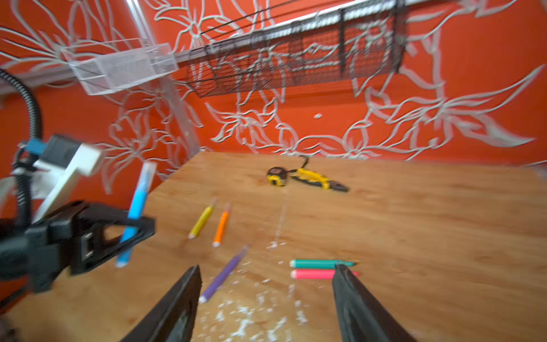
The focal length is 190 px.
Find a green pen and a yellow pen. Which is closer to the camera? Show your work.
Green pen: pixel (300, 262), depth ≈ 38.6 cm
Yellow pen: pixel (206, 214), depth ≈ 56.5 cm
Compare the depths: 38.6 < 56.5
Closer: green pen
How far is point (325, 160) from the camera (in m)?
0.671
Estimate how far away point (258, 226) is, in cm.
49.8
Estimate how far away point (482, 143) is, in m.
0.507
